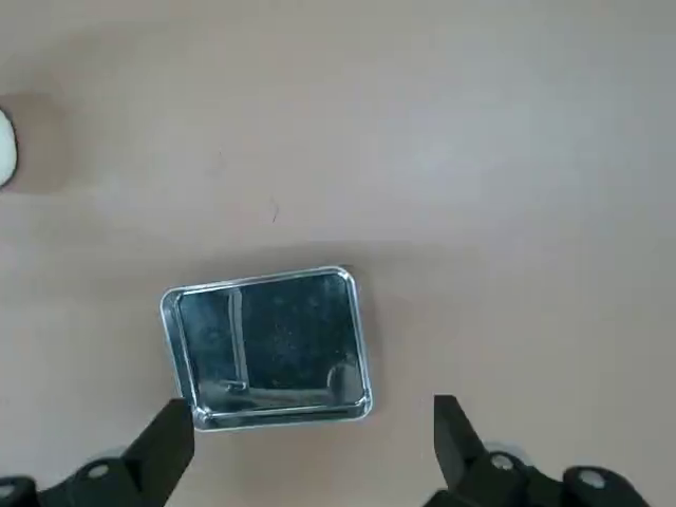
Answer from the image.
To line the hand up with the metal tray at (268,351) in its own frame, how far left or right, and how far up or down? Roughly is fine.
Left: 9 centimetres and down: 12 centimetres.
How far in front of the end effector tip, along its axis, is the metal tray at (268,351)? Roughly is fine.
38 centimetres.
